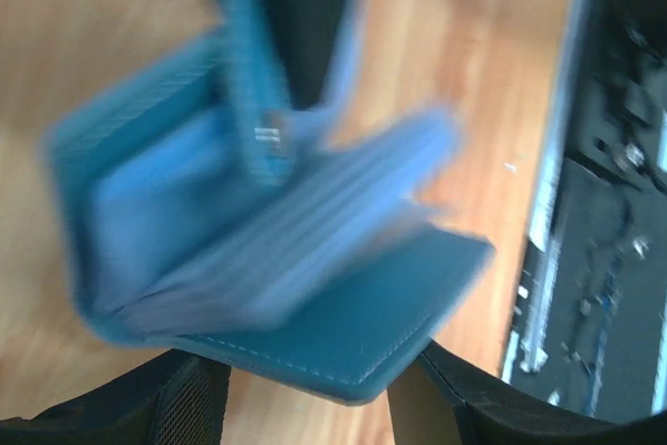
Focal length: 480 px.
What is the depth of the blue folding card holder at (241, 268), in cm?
8.5
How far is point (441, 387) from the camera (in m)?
0.086
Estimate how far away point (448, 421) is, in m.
0.076
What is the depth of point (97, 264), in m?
0.083
